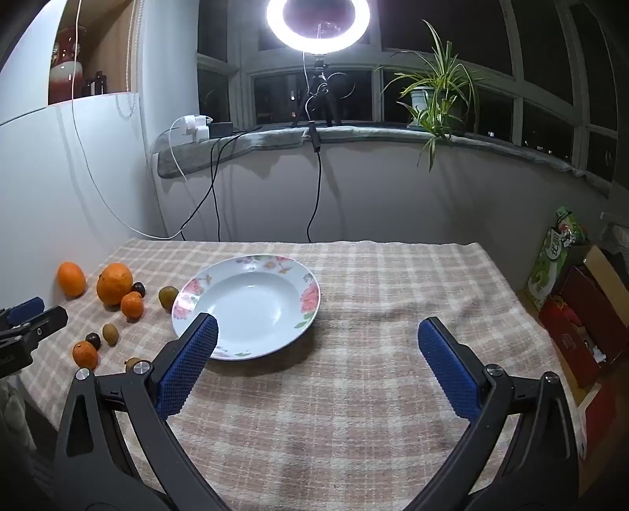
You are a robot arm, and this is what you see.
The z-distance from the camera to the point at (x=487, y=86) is 34.3 in.
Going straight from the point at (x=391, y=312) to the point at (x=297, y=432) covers 6.8 in.
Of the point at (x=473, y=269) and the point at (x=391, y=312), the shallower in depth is the point at (x=391, y=312).
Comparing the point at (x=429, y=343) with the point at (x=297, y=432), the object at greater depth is the point at (x=297, y=432).
